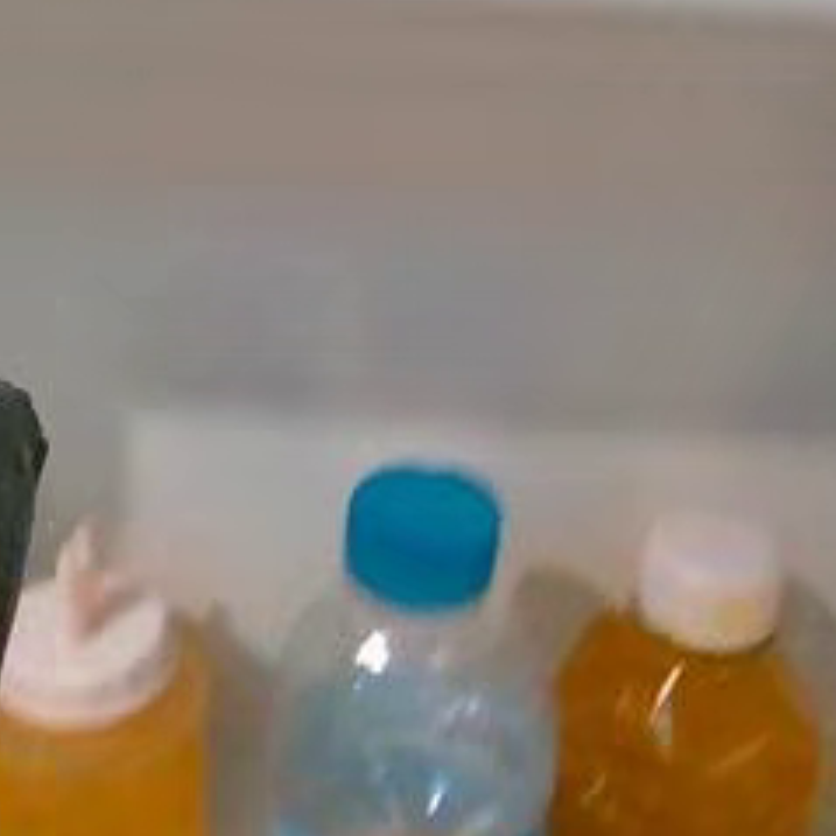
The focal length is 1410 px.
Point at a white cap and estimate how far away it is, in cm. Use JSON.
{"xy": [92, 641], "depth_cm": 28.8}
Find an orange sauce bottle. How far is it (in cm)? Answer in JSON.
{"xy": [690, 739], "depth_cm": 29.0}
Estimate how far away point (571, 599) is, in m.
0.313
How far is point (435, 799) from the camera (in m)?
0.277
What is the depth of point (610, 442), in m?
0.296
